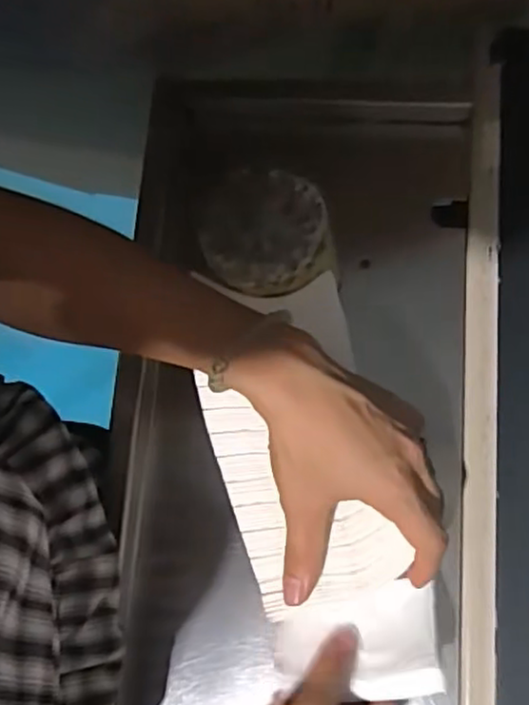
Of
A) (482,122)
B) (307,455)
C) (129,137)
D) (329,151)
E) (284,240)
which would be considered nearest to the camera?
(307,455)

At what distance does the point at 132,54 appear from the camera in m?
0.487

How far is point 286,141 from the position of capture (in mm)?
585

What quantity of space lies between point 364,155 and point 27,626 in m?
0.451

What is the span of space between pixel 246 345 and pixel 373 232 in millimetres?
370

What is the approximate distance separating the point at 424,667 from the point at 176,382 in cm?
31.3

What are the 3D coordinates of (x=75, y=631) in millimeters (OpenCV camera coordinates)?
(-102, 155, 384)

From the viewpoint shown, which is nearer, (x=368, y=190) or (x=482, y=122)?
(x=482, y=122)

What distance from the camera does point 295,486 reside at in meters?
0.359

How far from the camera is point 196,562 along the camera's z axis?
549 millimetres

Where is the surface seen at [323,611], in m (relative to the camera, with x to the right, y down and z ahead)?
(0.040, 0.169, 0.430)

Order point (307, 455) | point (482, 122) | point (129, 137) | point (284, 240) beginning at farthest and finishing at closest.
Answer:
point (129, 137) → point (482, 122) → point (284, 240) → point (307, 455)

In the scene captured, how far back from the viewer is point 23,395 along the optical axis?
17.77 inches

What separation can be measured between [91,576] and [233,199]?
242mm

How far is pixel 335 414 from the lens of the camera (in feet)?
1.125

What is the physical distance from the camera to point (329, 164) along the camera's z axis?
1.992ft

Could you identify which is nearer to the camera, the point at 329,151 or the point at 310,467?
the point at 310,467

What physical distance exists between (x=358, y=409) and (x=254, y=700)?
23.2 cm

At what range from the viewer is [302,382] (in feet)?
1.115

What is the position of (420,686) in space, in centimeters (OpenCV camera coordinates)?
(9.2, 19.8, 38.2)

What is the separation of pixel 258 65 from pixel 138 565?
1.318 feet

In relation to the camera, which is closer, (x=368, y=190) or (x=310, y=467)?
(x=310, y=467)

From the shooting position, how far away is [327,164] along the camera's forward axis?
23.92 inches
